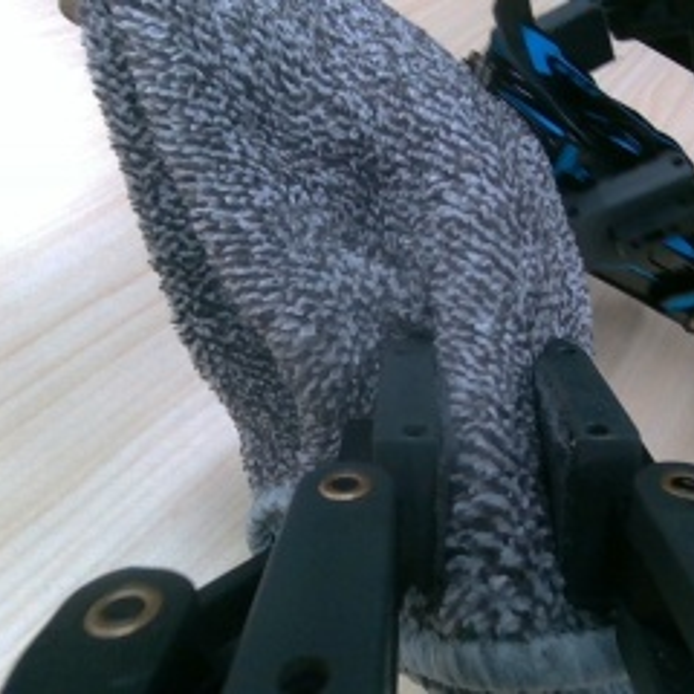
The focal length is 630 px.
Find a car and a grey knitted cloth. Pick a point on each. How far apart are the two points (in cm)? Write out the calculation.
Car: at (594, 128), depth ≈ 17.1 cm
Grey knitted cloth: at (342, 186), depth ≈ 11.1 cm
Gap in the image plane ≈ 6.9 cm
Depth gap = 17.1 - 11.1 = 6.0 cm
Total distance = sqrt(gap in the image plane^2 + depth gap^2) = sqrt(6.9^2 + 6.0^2) = 9.1 cm
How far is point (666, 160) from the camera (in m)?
0.152
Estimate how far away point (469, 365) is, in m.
0.094
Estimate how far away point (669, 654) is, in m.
0.066
